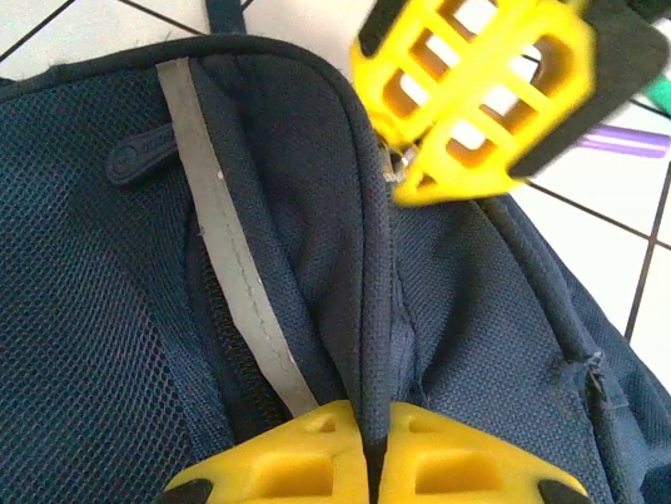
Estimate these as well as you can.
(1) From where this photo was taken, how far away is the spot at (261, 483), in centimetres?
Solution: 7.1 cm
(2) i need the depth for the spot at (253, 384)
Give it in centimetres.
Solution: 10.5 cm
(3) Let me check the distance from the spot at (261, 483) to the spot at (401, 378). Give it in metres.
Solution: 0.039 m
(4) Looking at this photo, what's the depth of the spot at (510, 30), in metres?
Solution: 0.092 m
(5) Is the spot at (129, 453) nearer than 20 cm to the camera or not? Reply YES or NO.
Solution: YES
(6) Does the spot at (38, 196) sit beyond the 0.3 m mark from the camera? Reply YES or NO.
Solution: NO
